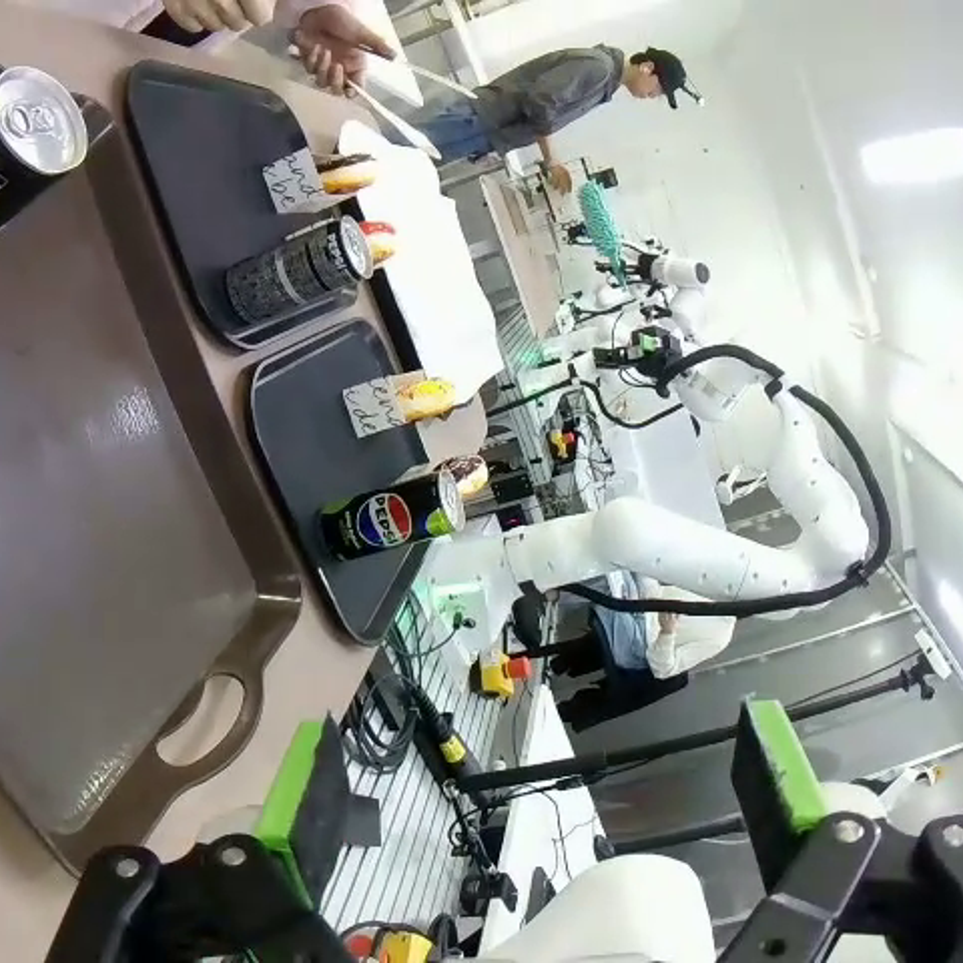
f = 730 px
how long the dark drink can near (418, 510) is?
Roughly 11.8 cm.
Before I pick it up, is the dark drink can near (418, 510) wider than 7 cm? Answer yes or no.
no
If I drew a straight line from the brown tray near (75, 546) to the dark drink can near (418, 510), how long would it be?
Roughly 29.7 cm in a straight line.
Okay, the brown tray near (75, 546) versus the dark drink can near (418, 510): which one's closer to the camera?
I'd say the brown tray.
